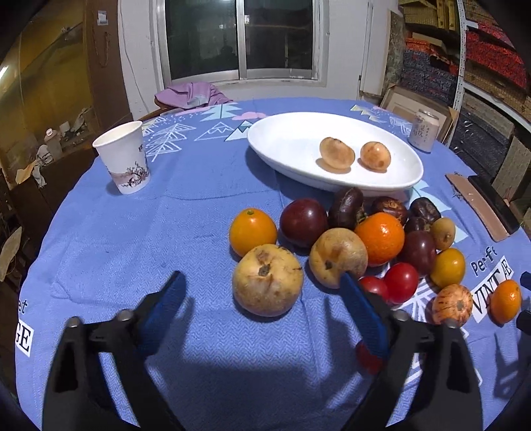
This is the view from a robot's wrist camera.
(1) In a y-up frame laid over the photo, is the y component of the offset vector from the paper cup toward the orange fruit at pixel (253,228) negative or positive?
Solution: Negative
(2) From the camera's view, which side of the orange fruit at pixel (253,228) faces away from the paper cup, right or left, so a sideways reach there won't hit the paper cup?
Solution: Right
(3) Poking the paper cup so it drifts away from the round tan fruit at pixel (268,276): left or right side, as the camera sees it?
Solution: Right
